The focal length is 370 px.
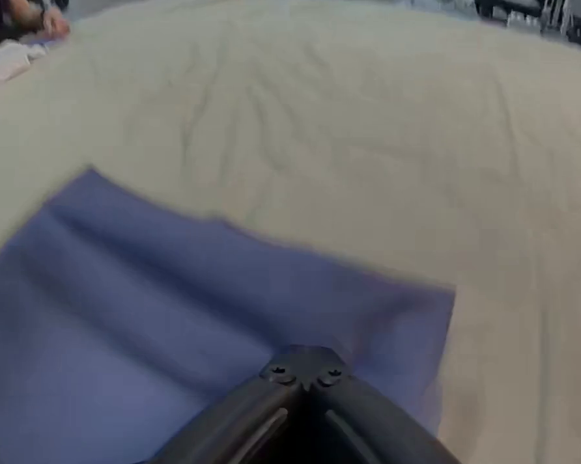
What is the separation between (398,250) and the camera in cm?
21.6

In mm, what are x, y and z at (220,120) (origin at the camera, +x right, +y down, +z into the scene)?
(-68, -106, 338)

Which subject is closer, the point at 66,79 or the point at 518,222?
the point at 518,222

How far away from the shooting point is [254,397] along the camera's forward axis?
0.270ft

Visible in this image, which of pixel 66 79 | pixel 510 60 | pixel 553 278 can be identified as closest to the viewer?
pixel 553 278

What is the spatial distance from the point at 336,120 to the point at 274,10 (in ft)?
1.87

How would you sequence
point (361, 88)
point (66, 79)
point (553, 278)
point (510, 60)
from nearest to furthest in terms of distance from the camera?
point (553, 278) → point (361, 88) → point (66, 79) → point (510, 60)

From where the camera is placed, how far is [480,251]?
21.3cm

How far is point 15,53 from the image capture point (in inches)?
20.80

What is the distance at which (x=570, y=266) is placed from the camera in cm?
19.8

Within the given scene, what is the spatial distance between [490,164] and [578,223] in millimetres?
90

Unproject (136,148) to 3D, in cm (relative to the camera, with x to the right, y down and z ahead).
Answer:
(-13.7, -7.1, 30.5)

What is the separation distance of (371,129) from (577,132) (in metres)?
0.26

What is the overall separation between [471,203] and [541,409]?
153 mm

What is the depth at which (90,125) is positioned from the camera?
0.34 meters

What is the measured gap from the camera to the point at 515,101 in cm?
38.0

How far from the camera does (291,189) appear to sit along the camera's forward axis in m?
0.26

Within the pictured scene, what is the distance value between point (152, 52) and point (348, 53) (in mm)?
309

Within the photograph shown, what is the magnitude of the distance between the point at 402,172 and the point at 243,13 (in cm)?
64.3

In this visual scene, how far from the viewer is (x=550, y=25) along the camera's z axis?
104.82 inches

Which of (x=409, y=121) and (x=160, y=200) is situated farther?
(x=409, y=121)

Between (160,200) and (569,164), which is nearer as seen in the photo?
(160,200)

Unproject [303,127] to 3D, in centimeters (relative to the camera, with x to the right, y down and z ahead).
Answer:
(1.2, -9.4, 32.4)
